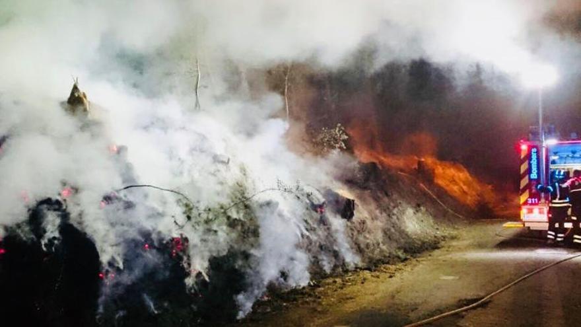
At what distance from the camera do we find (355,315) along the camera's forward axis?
573 centimetres

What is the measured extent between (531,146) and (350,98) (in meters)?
8.83

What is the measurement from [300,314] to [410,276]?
2.73m

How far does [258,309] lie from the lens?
6.20 m

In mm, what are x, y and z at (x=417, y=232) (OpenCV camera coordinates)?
(3475, 1877, 11961)

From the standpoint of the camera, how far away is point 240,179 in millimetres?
8602

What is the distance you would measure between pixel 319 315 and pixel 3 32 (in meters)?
8.11

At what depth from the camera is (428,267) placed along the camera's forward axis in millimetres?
8445

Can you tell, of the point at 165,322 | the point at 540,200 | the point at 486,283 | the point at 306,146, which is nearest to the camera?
the point at 165,322

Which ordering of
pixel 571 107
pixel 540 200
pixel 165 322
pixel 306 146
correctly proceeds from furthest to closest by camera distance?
1. pixel 571 107
2. pixel 306 146
3. pixel 540 200
4. pixel 165 322

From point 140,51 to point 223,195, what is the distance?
192 inches

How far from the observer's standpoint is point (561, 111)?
24.0m

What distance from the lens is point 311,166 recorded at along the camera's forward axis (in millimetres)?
11500

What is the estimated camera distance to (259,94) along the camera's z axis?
13.3m

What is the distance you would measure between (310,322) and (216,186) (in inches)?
129

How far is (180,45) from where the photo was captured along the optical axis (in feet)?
37.3

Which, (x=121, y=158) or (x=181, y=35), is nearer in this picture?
(x=121, y=158)

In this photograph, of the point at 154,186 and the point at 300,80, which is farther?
the point at 300,80

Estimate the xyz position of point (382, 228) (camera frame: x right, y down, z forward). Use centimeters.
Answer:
(225, 158, 1068)

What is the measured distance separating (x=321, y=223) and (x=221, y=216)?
2.38m

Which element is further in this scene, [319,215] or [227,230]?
[319,215]

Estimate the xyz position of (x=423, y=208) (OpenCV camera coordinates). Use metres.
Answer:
(4.35, 1.47, 14.30)

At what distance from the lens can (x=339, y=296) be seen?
6676mm
